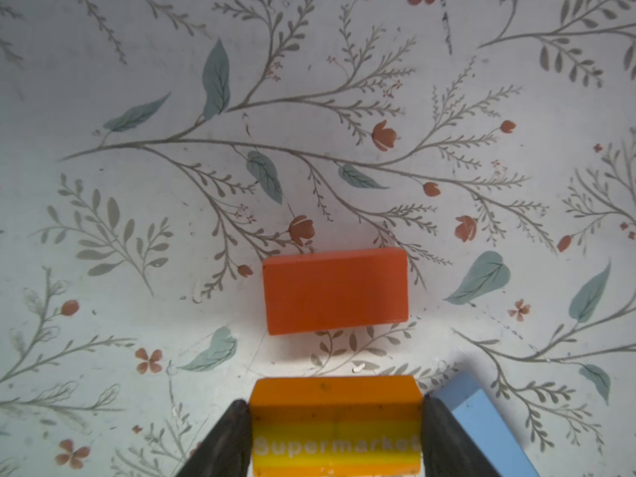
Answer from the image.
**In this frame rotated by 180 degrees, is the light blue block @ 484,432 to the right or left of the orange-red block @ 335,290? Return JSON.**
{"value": "left"}

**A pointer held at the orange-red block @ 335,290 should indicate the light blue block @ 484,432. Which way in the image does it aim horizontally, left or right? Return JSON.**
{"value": "right"}

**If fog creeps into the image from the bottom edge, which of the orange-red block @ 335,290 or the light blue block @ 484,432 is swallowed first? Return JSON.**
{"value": "the light blue block"}

